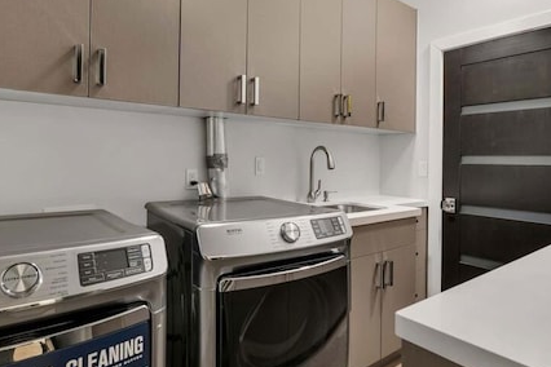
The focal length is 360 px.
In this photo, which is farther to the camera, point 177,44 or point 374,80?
point 374,80

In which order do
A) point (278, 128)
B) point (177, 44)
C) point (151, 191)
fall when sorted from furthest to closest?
point (278, 128) → point (151, 191) → point (177, 44)

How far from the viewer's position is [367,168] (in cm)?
293

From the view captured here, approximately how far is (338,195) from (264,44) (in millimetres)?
1304

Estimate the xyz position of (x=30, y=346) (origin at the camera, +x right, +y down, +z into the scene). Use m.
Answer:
(-0.54, 0.35, 0.81)

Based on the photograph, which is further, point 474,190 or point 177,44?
point 474,190

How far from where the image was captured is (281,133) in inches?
91.6

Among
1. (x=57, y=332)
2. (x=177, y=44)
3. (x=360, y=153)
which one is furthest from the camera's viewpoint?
(x=360, y=153)

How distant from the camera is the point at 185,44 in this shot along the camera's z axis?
1.54 m

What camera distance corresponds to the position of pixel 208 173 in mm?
1973

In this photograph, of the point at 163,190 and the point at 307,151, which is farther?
the point at 307,151

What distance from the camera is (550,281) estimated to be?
2.71 ft

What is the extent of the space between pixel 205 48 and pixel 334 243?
103cm

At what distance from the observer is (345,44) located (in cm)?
220

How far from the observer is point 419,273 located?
2621mm

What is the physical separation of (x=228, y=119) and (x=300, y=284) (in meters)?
1.05

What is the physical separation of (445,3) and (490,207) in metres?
1.44

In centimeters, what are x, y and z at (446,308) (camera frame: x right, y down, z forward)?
(30, 22, 67)

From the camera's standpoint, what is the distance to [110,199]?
5.51ft

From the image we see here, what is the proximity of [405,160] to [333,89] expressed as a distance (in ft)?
3.37

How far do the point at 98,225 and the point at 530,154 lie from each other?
230 centimetres

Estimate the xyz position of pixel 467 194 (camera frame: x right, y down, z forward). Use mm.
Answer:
(1266, 62, 2448)

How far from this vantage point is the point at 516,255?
7.36 feet
